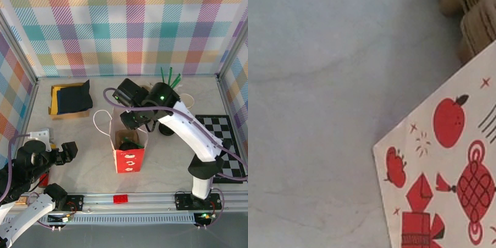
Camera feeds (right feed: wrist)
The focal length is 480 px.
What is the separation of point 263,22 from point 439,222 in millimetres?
254

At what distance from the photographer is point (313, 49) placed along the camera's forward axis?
0.472m

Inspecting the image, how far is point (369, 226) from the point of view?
40.8 cm

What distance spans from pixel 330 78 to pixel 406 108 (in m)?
0.083

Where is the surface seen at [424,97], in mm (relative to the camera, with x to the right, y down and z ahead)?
(53, -27, 510)

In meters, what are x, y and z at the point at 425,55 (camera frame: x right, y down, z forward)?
(0.058, -0.075, 0.541)

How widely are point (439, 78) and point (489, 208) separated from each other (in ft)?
0.837

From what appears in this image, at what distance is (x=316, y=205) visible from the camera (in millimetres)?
394

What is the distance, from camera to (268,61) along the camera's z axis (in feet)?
1.448

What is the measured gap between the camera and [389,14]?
21.52 inches

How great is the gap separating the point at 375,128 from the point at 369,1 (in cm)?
16.2

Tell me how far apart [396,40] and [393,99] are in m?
0.078

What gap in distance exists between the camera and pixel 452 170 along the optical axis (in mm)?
338

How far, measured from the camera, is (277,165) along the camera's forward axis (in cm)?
39.5

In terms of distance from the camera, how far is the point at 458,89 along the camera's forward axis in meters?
0.345

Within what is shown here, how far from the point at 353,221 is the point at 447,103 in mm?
129

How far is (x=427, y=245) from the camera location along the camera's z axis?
1.175 feet

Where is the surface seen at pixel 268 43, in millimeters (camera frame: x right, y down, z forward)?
(-98, -76, 451)
